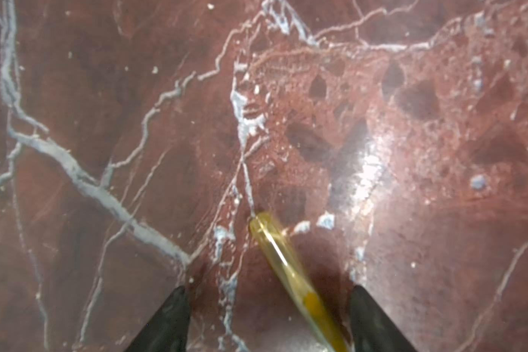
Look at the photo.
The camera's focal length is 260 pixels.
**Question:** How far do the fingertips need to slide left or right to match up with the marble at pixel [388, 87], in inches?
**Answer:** Right: 1.8 inches

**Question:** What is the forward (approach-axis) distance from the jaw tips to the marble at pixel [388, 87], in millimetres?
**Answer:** Approx. 34 millimetres

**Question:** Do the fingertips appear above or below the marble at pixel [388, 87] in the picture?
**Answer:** Below

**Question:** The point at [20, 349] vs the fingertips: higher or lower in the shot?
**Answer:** Lower

